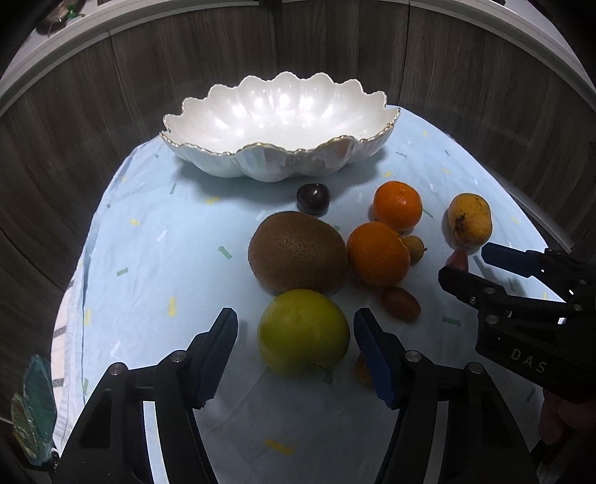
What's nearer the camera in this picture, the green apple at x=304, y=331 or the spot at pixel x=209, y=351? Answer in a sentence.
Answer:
Depth-wise, of the green apple at x=304, y=331 and the spot at pixel x=209, y=351, the nearer is the spot at pixel x=209, y=351.
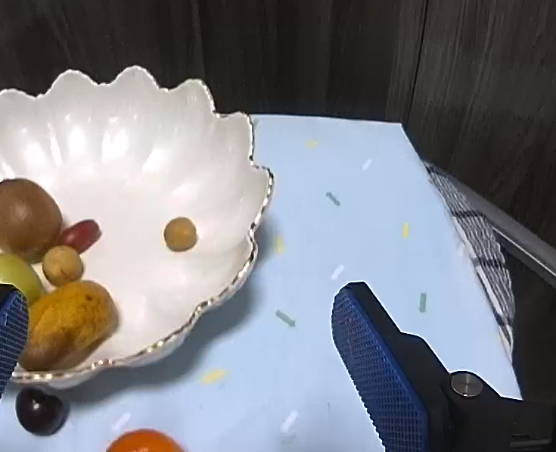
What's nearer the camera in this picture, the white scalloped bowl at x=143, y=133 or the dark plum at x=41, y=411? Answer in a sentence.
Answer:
Depth-wise, of the white scalloped bowl at x=143, y=133 and the dark plum at x=41, y=411, the nearer is the dark plum.
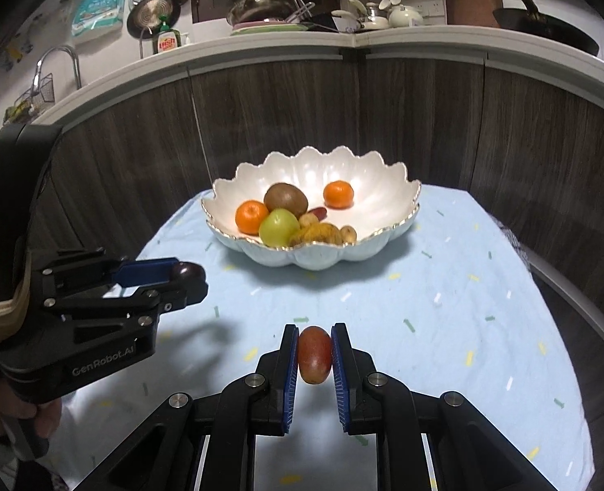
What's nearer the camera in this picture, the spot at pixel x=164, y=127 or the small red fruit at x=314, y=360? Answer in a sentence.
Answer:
Depth-wise, of the spot at pixel x=164, y=127 and the small red fruit at x=314, y=360, the nearer is the small red fruit at x=314, y=360.
